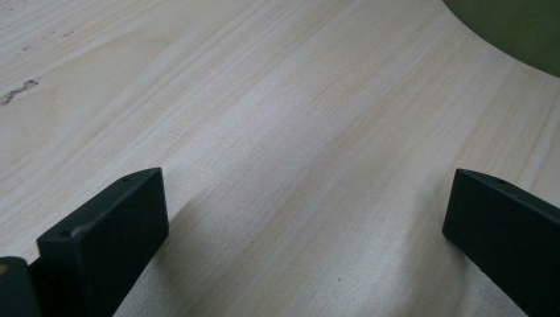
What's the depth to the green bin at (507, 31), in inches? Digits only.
5.4

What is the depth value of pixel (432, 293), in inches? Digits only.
3.6

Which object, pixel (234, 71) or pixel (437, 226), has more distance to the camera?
pixel (234, 71)

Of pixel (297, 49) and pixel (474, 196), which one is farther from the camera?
pixel (297, 49)

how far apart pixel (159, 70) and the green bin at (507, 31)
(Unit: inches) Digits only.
6.6

